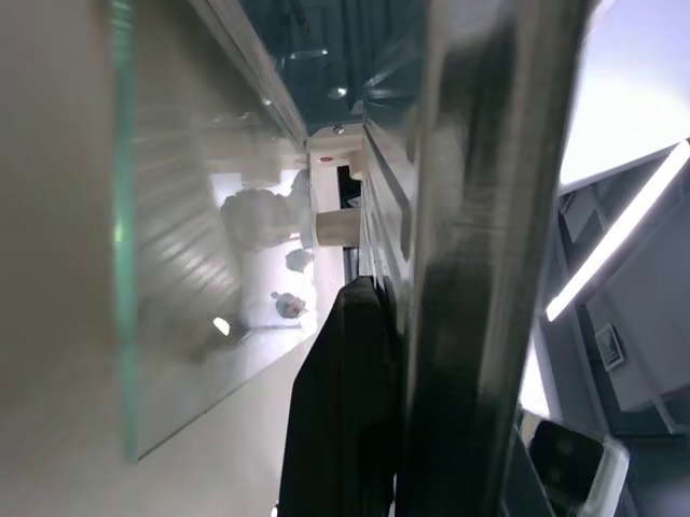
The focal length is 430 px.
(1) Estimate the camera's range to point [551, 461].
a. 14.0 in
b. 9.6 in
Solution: b
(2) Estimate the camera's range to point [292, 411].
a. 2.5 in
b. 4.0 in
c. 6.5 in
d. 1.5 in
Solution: a
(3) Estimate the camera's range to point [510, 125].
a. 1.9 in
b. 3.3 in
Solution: a
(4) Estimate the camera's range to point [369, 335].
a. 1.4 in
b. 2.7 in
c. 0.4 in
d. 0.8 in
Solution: b
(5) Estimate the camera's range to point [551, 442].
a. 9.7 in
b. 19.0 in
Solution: a
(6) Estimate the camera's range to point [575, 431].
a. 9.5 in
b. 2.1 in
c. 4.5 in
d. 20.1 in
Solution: a
